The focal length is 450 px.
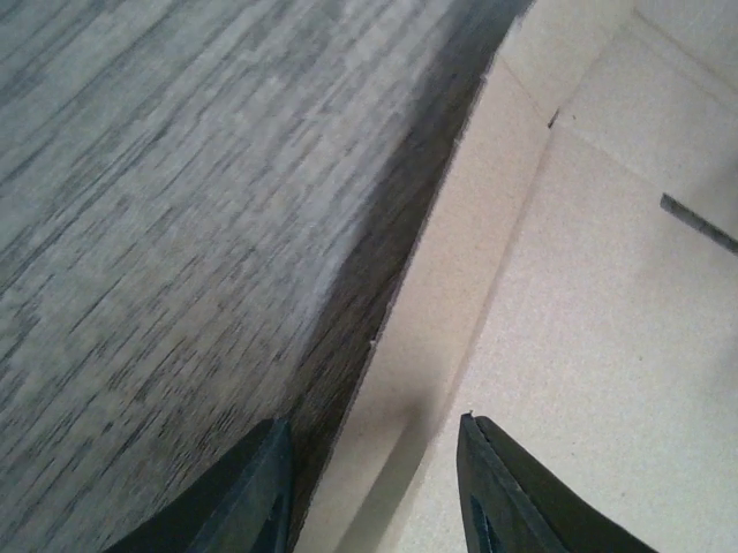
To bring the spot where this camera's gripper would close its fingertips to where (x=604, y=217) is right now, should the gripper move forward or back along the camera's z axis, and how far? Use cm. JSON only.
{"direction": "forward", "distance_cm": 2.3}

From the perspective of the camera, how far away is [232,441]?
0.10 meters

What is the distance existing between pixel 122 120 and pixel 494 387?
3.93 inches

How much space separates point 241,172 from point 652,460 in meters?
0.13

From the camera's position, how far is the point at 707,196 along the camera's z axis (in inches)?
5.15

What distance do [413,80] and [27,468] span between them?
0.11 meters

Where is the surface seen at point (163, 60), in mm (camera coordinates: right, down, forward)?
(-43, -44, 90)

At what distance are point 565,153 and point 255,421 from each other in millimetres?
98

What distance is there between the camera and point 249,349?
0.315 ft

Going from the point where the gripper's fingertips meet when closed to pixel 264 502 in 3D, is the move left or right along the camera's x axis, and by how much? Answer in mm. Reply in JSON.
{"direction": "left", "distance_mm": 20}

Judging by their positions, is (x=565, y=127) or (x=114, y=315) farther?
(x=565, y=127)

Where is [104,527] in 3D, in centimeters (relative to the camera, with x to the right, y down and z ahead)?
(-5.3, 4.9, 8.8)

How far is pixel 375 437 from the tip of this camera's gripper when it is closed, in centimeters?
0.3

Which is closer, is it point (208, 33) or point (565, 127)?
point (208, 33)

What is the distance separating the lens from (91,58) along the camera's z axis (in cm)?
8.7

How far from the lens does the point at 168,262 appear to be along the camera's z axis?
0.299 ft

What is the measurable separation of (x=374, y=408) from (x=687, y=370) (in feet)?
0.32

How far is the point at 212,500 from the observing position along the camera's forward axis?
61 millimetres

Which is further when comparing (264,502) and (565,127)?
(565,127)

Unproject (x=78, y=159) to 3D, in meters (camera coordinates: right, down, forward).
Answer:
(-0.057, -0.023, 0.086)

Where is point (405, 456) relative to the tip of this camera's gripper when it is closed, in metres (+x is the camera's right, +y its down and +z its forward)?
(0.007, 0.005, 0.006)

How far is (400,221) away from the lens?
105 millimetres

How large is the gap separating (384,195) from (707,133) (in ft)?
0.33

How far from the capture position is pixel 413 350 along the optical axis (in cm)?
10.0

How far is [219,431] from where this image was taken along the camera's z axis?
9.4cm
